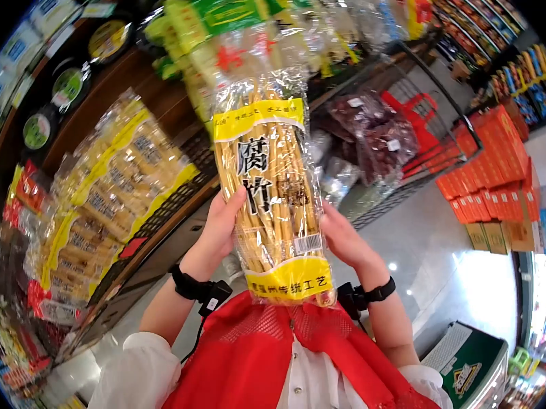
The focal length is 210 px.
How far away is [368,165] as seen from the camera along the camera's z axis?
655 millimetres

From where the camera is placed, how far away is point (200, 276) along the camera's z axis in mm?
301

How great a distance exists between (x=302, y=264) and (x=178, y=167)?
0.514 m

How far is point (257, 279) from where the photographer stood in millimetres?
305

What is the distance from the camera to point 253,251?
0.299 metres

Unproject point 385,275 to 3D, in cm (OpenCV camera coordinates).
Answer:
(18.4, 11.3, 29.4)

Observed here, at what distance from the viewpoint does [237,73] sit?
18.06 inches

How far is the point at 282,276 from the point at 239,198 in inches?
4.99

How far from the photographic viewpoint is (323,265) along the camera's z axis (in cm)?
28.3

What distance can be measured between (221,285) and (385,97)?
882mm

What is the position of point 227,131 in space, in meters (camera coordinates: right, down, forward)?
(-0.068, -0.113, 0.302)

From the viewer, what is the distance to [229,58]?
0.425 metres

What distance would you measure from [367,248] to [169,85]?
876 mm

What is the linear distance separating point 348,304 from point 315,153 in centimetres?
50.7

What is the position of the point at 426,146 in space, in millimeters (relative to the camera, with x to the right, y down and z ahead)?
(579, -233, 620)

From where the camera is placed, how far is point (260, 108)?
0.927ft

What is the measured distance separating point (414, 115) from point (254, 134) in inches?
26.87

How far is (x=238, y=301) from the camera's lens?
1.401 feet
